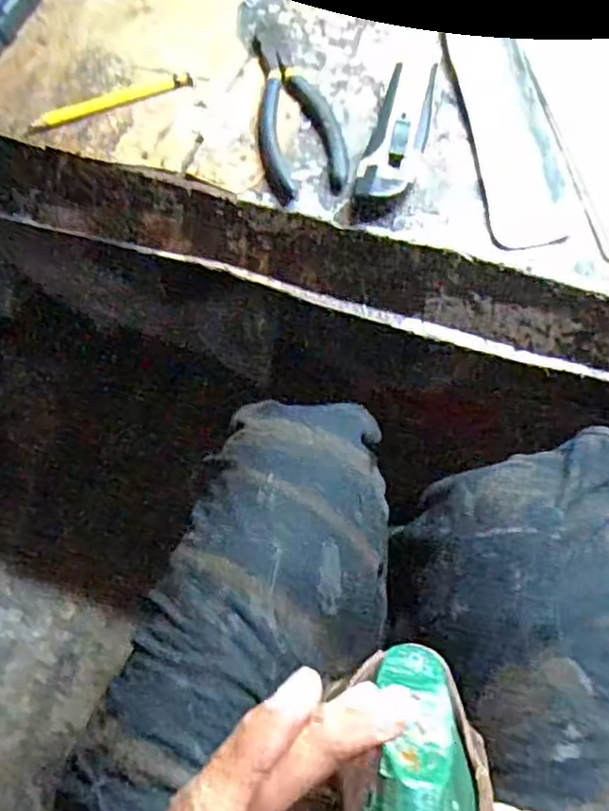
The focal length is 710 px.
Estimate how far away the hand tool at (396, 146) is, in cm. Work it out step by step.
Edge pixels: (431, 63), (382, 218)
Actual size across the view ≈ 10.8 cm
Size in pixels = √((431 − 382)² + (218 − 63)²) = 163 px
Depth = focal length × actual size / size in pixels = 710 × 10.8 / 163 = 47.0 cm
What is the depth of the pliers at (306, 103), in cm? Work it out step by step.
Edge pixels: (256, 36), (292, 203)
Actual size across the view ≈ 11.7 cm
Size in pixels = √((292 − 256)² + (203 − 36)²) = 171 px
Depth = focal length × actual size / size in pixels = 710 × 11.7 / 171 = 48.6 cm
